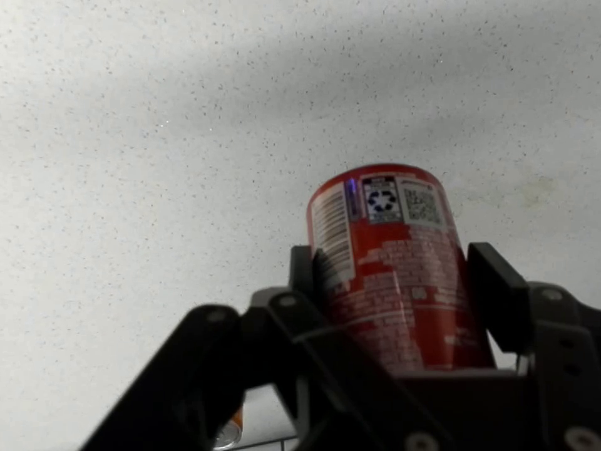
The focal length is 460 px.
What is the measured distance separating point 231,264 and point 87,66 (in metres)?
0.248

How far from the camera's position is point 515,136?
48.0 centimetres

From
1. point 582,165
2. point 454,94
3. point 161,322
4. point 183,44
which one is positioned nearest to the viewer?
point 183,44

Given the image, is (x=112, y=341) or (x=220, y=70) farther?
(x=112, y=341)

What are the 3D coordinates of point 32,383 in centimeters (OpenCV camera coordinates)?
(-34.2, 20.1, 59.0)

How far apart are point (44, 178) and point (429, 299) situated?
446mm

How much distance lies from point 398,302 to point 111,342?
52.3 centimetres

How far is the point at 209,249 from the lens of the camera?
51.7 cm

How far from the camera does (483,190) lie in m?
0.509

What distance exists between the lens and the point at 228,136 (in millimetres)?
456

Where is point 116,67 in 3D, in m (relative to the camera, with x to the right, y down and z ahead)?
(-0.168, -0.144, 0.417)

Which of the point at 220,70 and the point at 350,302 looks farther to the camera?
the point at 220,70

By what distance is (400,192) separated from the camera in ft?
0.513

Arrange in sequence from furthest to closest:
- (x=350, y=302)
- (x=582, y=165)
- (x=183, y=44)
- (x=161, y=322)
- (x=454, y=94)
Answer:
1. (x=161, y=322)
2. (x=582, y=165)
3. (x=454, y=94)
4. (x=183, y=44)
5. (x=350, y=302)

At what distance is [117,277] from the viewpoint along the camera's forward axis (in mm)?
525

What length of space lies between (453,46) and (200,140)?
0.261 meters

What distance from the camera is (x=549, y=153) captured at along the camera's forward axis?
0.493m

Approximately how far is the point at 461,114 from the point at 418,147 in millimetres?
53

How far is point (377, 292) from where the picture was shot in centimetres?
13.6

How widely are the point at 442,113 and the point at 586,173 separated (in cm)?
19.2

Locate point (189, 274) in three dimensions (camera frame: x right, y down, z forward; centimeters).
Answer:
(-12.8, 5.7, 53.1)

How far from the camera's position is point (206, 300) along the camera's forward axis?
0.551 metres

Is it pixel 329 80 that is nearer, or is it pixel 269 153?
pixel 329 80
